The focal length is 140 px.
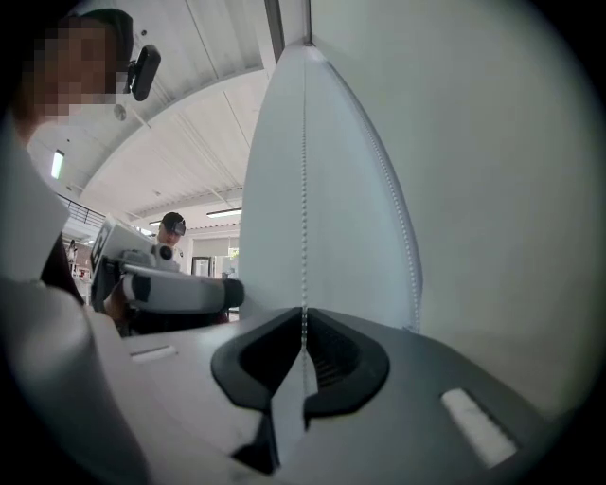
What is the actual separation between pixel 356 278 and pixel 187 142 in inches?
105.34

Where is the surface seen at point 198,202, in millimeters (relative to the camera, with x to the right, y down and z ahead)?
(-2514, -910, 2860)

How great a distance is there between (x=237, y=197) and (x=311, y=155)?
10.301 feet

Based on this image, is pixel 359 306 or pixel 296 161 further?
pixel 296 161

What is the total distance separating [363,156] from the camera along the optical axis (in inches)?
7.21

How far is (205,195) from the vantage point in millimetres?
2873

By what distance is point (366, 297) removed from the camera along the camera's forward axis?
14.6 centimetres

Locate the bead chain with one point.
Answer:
(304, 218)

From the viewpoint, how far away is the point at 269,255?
157mm

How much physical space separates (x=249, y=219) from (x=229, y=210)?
3.441 metres

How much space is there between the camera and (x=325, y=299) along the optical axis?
14.3 centimetres

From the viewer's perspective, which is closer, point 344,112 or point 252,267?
point 252,267

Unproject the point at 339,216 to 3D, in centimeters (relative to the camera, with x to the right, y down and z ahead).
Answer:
(4.0, -2.8, 16.3)

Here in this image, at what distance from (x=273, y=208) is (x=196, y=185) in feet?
11.196

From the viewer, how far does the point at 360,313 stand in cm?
14.4

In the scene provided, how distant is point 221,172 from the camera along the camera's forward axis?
2.281 meters

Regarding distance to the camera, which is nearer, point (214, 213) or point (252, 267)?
point (252, 267)

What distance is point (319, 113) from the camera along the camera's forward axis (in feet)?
0.701
